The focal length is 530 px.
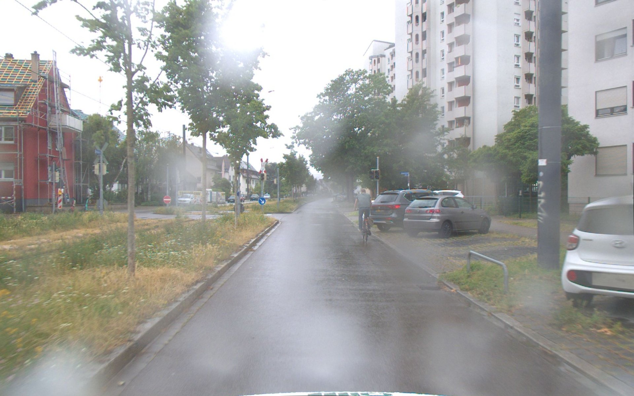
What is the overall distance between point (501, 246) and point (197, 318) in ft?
34.9

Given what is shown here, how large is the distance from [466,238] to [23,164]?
35.9 metres

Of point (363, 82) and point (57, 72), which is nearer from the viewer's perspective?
point (57, 72)

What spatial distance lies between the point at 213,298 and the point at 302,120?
57862mm

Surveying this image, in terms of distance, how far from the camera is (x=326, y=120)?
2431 inches

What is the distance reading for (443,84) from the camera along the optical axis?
256 feet

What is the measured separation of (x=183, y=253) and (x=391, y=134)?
48.2m

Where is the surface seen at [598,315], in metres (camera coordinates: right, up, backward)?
(3.30, -1.38, -6.37)

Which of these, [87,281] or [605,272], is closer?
[605,272]

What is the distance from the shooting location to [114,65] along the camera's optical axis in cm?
794

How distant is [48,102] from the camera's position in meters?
43.0

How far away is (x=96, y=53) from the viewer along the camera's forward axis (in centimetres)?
766

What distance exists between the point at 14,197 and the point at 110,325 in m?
39.0

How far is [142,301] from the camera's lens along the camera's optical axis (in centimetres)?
652

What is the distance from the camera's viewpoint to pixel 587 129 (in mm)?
25716

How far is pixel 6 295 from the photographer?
4.36 meters

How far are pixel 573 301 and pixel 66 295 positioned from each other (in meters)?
6.23

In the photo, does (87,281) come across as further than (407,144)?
No

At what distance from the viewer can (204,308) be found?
23.4ft

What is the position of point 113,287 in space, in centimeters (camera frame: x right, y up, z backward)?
(-287, -121, -732)

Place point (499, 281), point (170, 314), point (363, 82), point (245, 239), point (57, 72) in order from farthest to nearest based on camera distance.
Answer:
point (363, 82)
point (57, 72)
point (245, 239)
point (499, 281)
point (170, 314)

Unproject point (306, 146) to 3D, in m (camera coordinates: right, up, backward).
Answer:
(-1.73, 5.06, -59.01)

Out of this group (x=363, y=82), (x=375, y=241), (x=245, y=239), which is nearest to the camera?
(x=245, y=239)
